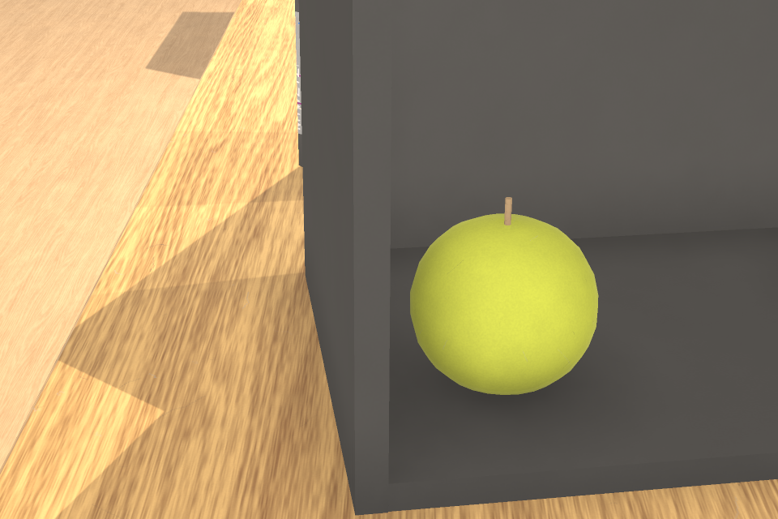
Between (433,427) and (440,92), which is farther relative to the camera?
(440,92)

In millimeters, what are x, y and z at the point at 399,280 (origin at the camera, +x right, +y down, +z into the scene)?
(5, 10, 571)

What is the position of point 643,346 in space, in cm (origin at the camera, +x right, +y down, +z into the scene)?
(10.4, 3.5, 51.7)

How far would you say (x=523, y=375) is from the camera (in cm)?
45.4

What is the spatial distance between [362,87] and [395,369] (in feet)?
0.525

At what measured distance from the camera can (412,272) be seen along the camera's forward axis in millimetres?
579

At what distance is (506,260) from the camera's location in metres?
0.449

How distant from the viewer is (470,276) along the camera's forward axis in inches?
17.67

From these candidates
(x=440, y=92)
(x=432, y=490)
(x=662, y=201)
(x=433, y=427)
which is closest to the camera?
(x=432, y=490)

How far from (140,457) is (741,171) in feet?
1.060

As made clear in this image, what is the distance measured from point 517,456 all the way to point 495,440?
0.49 inches

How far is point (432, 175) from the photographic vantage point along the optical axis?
591 millimetres

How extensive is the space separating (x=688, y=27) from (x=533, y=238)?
0.178 meters

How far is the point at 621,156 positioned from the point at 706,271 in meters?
0.068

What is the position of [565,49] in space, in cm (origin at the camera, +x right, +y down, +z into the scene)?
(8.0, -9.5, 57.5)

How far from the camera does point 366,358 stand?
40.6 centimetres

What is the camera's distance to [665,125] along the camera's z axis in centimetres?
59.8

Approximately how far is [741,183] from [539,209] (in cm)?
10.1

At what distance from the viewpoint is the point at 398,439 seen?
1.485 feet

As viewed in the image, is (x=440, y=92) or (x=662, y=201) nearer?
(x=440, y=92)

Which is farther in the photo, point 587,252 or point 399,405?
point 587,252

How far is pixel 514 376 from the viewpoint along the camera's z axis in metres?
0.454

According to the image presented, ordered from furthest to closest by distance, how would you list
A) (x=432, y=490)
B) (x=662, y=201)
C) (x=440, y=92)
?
(x=662, y=201) → (x=440, y=92) → (x=432, y=490)
